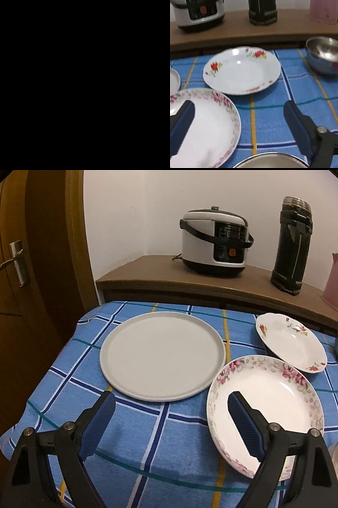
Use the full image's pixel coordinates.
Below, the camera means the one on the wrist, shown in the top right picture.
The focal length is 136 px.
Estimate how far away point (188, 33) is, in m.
0.50
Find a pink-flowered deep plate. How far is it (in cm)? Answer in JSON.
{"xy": [207, 134], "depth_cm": 20.2}
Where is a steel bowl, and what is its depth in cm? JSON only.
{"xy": [327, 55], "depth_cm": 31.3}
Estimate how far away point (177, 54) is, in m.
0.46
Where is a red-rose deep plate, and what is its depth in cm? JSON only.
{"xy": [242, 69], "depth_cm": 33.7}
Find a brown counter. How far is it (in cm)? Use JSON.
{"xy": [242, 34], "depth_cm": 42.0}
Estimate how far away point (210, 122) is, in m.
0.22
